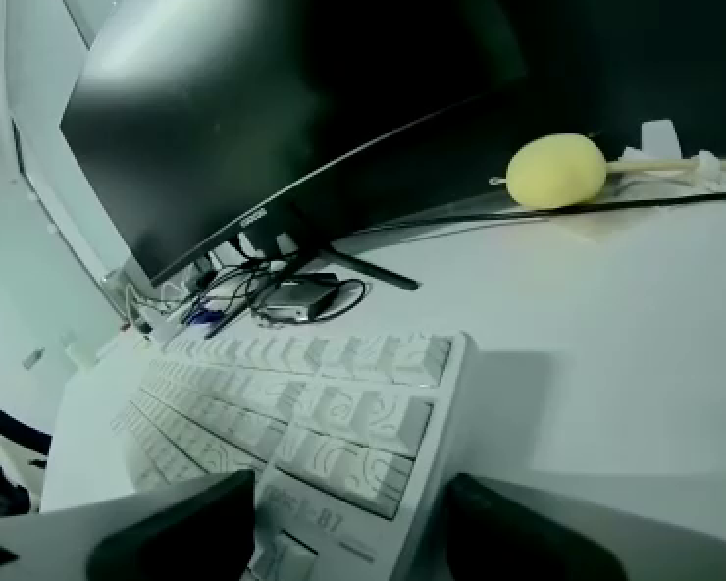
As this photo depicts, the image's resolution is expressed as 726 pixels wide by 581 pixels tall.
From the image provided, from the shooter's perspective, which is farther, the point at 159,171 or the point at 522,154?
the point at 159,171

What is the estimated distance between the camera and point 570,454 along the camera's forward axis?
0.10m

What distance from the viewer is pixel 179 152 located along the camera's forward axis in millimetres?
332

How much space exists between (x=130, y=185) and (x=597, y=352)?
1.912 ft

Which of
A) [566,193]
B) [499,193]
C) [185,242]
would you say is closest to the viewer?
[566,193]

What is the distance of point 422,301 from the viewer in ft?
0.78

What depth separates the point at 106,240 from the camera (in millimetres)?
1281

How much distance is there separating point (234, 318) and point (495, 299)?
1.163 feet

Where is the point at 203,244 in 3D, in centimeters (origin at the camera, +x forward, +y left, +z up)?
(39.2, 22.5, 7.0)

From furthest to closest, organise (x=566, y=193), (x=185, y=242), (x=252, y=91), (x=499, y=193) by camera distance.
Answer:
(x=185, y=242) → (x=499, y=193) → (x=252, y=91) → (x=566, y=193)

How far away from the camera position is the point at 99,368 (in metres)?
0.86

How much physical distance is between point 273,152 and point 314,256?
17.0cm

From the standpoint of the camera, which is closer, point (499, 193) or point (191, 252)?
point (499, 193)

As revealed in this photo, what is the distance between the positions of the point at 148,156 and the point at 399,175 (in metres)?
0.35

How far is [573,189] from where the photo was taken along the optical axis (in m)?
0.23

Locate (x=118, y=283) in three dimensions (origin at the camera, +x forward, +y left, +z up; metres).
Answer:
(0.633, 0.625, 0.037)

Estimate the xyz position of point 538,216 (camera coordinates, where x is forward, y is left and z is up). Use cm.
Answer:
(26.8, -16.9, 7.5)

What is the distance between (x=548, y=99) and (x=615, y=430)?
0.31 metres

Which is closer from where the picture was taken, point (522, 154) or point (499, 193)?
point (522, 154)

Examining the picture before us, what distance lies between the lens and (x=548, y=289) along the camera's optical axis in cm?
18.5

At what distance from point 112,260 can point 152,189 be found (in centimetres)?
150.3

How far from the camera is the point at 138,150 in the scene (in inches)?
13.74

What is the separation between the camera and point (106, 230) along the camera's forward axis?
1.22 meters
